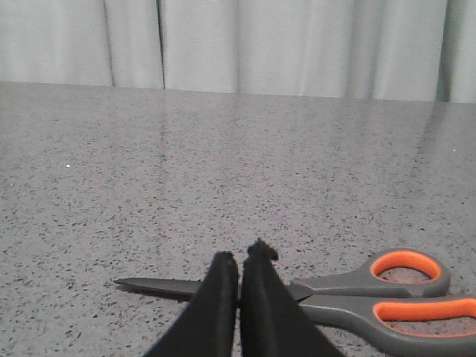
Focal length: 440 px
the scissors at pixel (x=356, y=307) in-plane end effector correction - Right by 6.0 centimeters and down by 7.7 centimeters.
distance from camera to the scissors at pixel (x=356, y=307) - 22.4 centimeters.
